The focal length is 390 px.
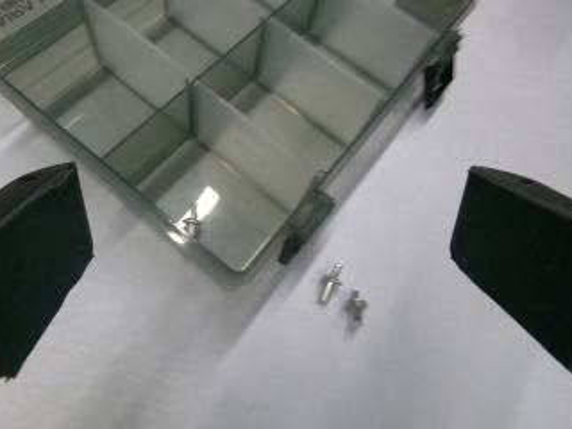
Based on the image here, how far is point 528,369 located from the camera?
0.179 m

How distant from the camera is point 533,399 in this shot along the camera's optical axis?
175 mm

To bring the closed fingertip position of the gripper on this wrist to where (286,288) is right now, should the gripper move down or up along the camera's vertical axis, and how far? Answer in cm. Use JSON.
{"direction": "down", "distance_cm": 3.7}

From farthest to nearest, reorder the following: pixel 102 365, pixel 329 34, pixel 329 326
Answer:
pixel 329 34 → pixel 329 326 → pixel 102 365

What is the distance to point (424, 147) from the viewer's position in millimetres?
213

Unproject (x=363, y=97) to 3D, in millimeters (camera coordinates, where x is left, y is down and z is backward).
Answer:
(-33, -50, -169)

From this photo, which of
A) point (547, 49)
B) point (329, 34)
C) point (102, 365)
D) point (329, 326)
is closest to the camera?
point (102, 365)

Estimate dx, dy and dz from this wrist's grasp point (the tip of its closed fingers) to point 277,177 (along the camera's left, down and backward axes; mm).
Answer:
(-2, -11, -56)

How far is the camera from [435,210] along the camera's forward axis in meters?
0.200

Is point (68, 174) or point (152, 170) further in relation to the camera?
point (152, 170)

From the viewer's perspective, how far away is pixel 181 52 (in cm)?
20.3

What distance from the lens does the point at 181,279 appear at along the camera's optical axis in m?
0.161

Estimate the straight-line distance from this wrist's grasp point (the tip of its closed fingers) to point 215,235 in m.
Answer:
0.069

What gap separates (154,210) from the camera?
0.416 ft

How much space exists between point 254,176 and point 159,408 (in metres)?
0.102

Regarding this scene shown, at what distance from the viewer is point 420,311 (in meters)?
0.178

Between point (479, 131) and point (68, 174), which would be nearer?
point (68, 174)

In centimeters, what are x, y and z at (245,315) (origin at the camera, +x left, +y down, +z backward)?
(1.7, 4.2, -16.1)

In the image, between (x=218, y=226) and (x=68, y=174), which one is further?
(x=218, y=226)

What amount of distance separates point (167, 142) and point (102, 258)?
0.186 feet

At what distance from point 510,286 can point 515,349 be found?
124mm

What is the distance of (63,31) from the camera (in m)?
0.161

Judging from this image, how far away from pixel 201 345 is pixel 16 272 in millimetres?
100

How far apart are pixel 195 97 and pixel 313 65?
5.5 centimetres

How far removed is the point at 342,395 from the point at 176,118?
0.430ft

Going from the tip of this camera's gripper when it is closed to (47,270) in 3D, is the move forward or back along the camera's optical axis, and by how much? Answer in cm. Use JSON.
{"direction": "back", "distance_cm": 3.5}

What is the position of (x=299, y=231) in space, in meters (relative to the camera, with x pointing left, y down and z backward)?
(-0.004, 0.006, -0.143)
